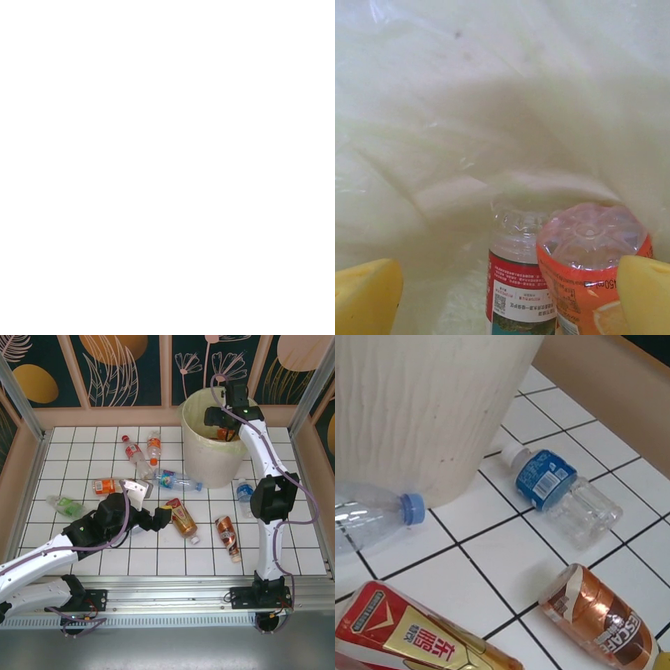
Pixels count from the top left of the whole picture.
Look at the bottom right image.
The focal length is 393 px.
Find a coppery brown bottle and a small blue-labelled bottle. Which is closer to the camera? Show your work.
Coppery brown bottle: pixel (603, 620), depth: about 34.5 cm
Small blue-labelled bottle: pixel (554, 482), depth: about 44.7 cm
Depths: 34.5 < 44.7
Closer: coppery brown bottle
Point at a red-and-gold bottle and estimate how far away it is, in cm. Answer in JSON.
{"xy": [430, 660], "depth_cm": 27.3}
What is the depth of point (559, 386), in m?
0.78
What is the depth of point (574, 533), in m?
0.47
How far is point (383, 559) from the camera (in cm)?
39.3
